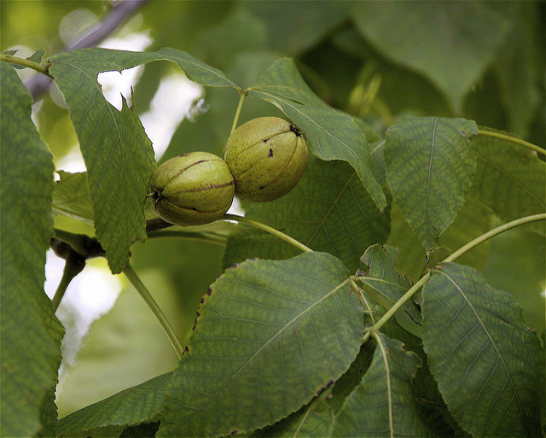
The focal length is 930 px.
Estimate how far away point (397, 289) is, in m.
0.39
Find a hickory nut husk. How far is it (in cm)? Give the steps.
Position in the image: (192, 189)
Edges: (150, 197), (233, 180)
Apparent size = √((233 − 150)² + (197 − 180)²) = 85 px
Real size ≈ 3.6 cm
Depth = focal length × real size ÷ apparent size = 930 × 3.6 ÷ 85 = 39.4 cm
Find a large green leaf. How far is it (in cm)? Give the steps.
Position in the image: (116, 140)
Edges: (116, 51), (116, 271)
Apparent size = 271 − 51 = 220 px
Real size ≈ 8.8 cm
Depth = focal length × real size ÷ apparent size = 930 × 8.8 ÷ 220 = 37.2 cm
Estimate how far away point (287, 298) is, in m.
0.36
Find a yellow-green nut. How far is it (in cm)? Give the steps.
Position in the image: (265, 158)
Edges: (245, 200), (285, 120)
Apparent size = √((285 − 245)² + (200 − 120)²) = 89 px
Real size ≈ 3.9 cm
Depth = focal length × real size ÷ apparent size = 930 × 3.9 ÷ 89 = 40.8 cm
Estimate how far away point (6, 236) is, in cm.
32.1
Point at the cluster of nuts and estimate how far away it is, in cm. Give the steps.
Position in the image: (235, 173)
Edges: (153, 206), (305, 143)
Apparent size = √((305 − 153)² + (206 − 143)²) = 165 px
Real size ≈ 7.1 cm
Depth = focal length × real size ÷ apparent size = 930 × 7.1 ÷ 165 = 40.0 cm
